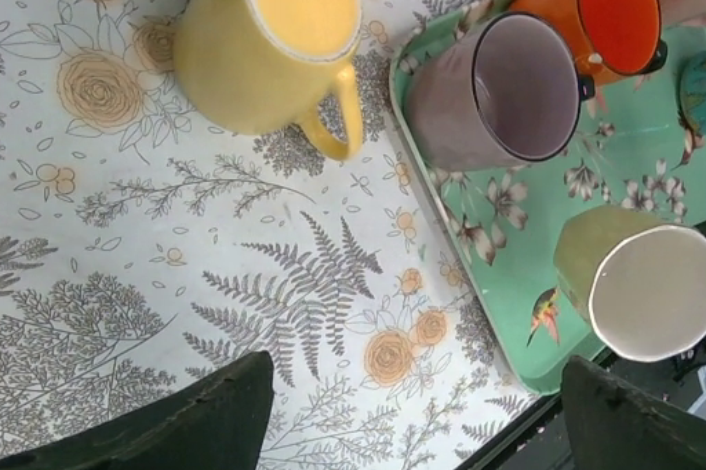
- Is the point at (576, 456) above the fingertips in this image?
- No.
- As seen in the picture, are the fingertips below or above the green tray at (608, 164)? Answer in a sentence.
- The fingertips appear below the green tray at (608, 164) in the picture.
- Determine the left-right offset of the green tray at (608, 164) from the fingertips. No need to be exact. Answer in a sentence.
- The left/right displacement of the green tray relative to the tool tip is 17 cm right.
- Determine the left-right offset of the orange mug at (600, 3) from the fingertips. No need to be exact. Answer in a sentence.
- The left/right displacement of the orange mug at (600, 3) relative to the tool tip is 13 cm right.
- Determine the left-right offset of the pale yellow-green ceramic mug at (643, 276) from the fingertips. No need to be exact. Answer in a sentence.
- The left/right displacement of the pale yellow-green ceramic mug at (643, 276) relative to the tool tip is 14 cm right.
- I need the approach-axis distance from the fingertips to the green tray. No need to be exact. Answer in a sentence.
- Ignoring sideways offset, the green tray is ahead of the fingertips along the approach axis by 33 cm.
